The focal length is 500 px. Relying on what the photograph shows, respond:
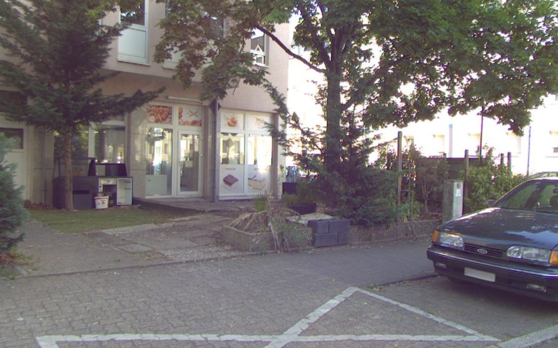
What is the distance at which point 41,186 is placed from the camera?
1318 centimetres

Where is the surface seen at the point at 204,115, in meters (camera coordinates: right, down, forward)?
(-2.53, -1.90, 16.82)

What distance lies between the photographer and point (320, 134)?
9063 millimetres

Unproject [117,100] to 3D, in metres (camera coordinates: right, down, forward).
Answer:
(-4.03, -1.77, 12.35)

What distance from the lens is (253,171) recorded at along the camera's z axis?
1832 cm

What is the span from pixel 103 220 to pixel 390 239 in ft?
19.2

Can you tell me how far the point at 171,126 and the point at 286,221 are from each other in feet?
28.0

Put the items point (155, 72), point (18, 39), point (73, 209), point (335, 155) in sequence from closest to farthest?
1. point (335, 155)
2. point (18, 39)
3. point (73, 209)
4. point (155, 72)

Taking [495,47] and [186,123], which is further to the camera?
[186,123]

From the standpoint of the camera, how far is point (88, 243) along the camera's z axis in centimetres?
772

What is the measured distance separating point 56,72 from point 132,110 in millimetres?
1911

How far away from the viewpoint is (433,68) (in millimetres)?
14244

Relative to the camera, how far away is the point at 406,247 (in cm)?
862

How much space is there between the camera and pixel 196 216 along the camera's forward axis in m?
10.6

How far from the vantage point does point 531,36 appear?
39.6 feet

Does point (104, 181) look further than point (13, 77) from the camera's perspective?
Yes

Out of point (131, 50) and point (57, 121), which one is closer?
point (57, 121)

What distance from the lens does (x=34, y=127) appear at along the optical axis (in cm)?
1305

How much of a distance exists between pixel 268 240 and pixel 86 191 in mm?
7969

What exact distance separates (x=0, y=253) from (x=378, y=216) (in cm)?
591

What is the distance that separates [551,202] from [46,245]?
7.10 metres

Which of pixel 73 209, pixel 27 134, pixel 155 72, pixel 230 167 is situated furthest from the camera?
pixel 230 167

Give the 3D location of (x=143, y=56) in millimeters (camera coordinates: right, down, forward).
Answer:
(-3860, -3236, 14096)
